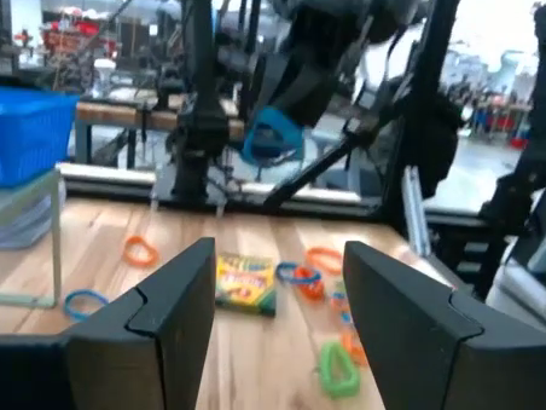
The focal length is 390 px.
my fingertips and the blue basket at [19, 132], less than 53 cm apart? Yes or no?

Yes

